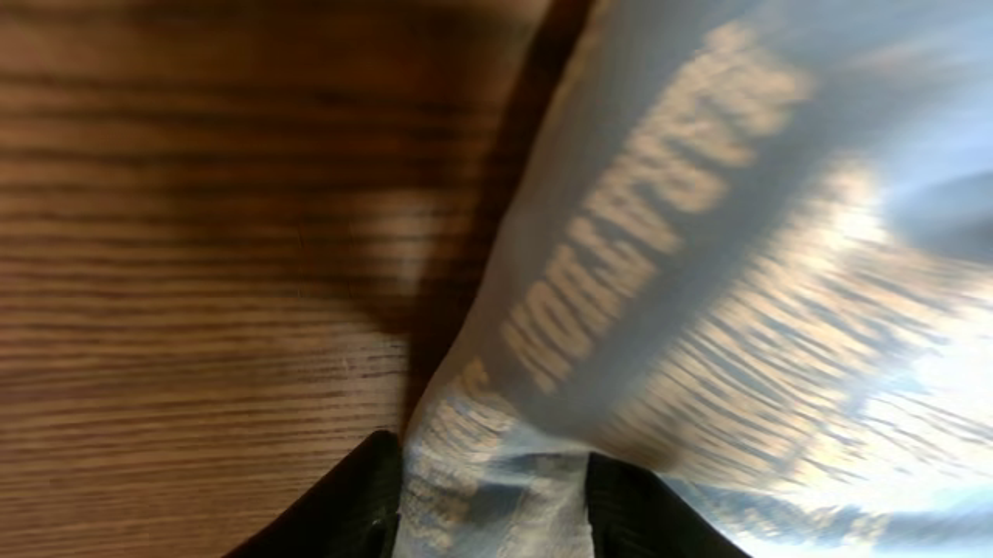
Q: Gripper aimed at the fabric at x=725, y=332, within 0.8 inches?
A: no
